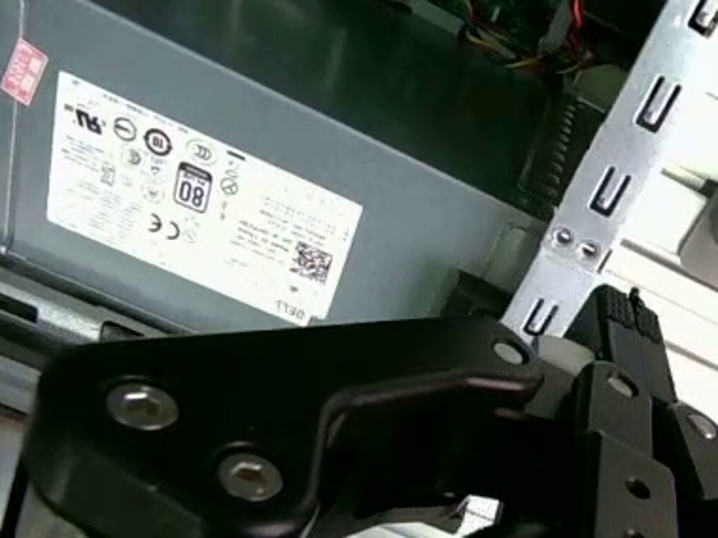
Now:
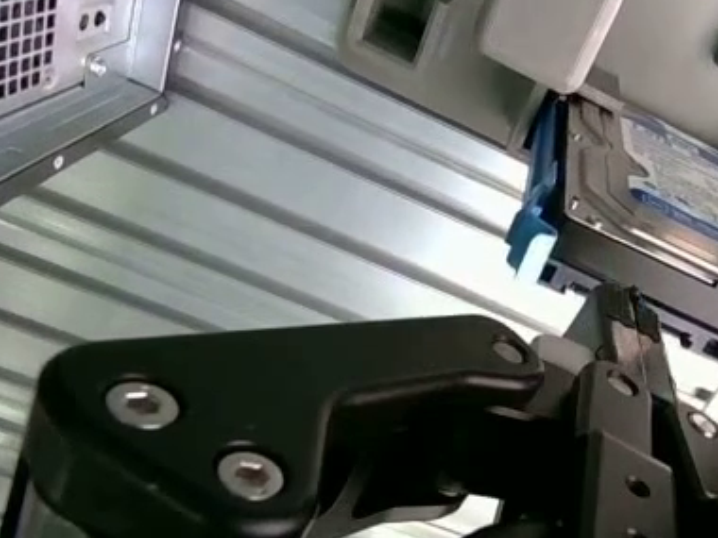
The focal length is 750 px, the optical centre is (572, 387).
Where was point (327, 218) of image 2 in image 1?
hidden
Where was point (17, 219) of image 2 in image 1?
hidden
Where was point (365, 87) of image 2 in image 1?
[692, 283]
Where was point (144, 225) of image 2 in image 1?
hidden
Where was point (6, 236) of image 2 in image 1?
hidden
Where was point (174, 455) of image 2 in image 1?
on the gripper
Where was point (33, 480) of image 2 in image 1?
on the gripper
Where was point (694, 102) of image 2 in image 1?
out of view
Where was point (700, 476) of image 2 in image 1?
on the gripper
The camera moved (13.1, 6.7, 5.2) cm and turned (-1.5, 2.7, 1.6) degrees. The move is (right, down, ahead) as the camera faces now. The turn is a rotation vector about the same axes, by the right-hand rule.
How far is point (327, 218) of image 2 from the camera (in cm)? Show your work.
In image 1: hidden, so can't triangulate
Estimated depth ≈ 35.8 cm
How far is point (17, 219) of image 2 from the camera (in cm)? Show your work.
In image 1: hidden, so can't triangulate
Estimated depth ≈ 35.8 cm
